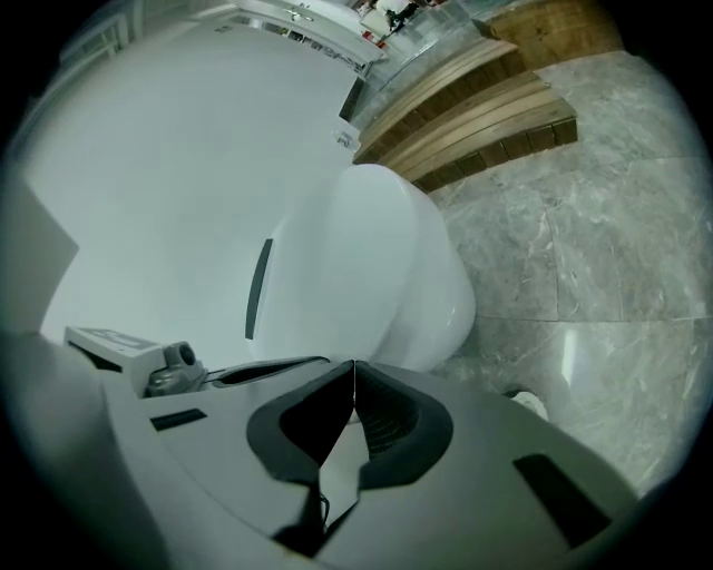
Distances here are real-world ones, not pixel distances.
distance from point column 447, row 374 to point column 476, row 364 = 97 millimetres
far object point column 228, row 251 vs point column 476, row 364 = Point column 228, row 251
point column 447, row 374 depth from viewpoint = 445 millimetres
